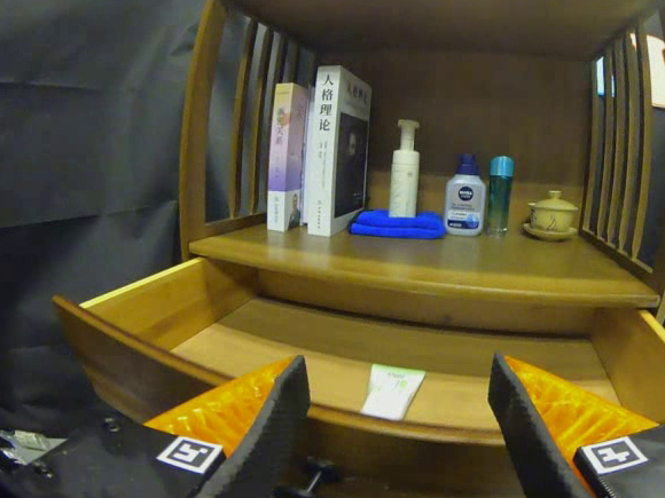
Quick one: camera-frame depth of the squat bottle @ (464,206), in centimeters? 52.0 centimeters.
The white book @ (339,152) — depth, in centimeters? 50.3 centimeters.
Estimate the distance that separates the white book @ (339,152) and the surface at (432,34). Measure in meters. 0.270 meters.
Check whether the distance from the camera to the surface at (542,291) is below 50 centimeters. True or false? True.
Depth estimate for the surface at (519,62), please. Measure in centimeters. 52.6 centimeters.
